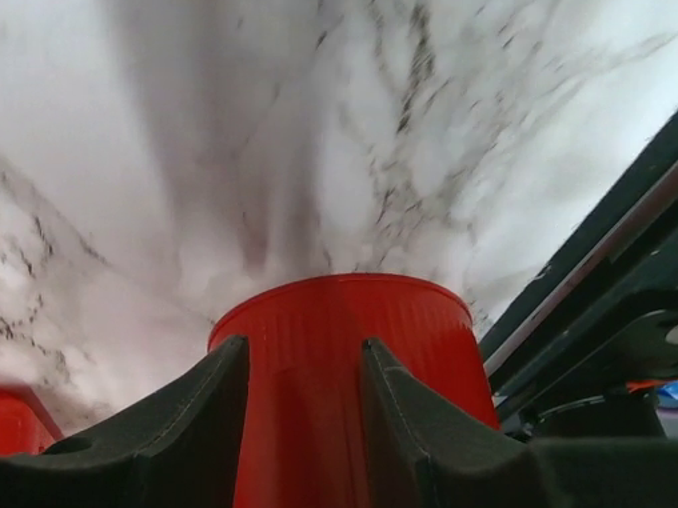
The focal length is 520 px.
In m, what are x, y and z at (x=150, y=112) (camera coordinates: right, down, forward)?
(-0.040, -0.030, 0.111)

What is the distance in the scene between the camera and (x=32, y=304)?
165 millimetres

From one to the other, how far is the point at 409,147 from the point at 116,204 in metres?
0.075

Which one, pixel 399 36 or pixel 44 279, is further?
pixel 44 279

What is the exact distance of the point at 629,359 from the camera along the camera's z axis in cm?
25.6

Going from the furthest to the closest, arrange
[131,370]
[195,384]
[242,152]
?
[131,370], [242,152], [195,384]

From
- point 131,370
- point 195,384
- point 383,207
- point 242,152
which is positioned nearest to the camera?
point 195,384

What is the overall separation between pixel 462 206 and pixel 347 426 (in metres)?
0.069

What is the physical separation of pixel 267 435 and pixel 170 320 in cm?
6.3

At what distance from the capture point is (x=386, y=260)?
0.168m

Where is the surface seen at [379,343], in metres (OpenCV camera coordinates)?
(0.010, 0.023, 0.131)

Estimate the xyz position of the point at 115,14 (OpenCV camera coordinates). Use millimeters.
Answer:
(-40, -43, 93)

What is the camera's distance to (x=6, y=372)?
0.202m

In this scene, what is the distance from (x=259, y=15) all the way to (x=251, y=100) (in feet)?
0.063

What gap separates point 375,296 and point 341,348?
0.071ft

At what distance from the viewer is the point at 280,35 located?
0.101 m

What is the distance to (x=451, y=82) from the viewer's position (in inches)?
4.49

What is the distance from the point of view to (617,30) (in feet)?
0.357

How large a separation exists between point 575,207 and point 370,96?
0.256 ft

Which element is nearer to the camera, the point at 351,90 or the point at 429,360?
the point at 351,90

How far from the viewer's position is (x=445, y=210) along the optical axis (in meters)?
0.150

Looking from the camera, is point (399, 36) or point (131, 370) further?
point (131, 370)

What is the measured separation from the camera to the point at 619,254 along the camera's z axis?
192 millimetres
